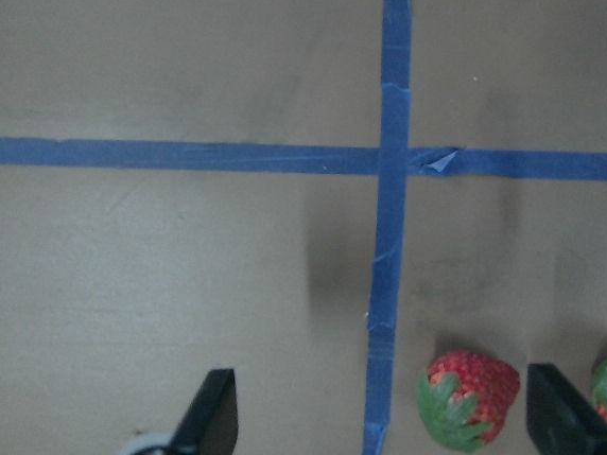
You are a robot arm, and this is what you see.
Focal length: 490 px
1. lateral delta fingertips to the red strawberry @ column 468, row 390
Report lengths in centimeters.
2.9 cm right
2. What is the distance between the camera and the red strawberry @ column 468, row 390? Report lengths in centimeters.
16.0 cm
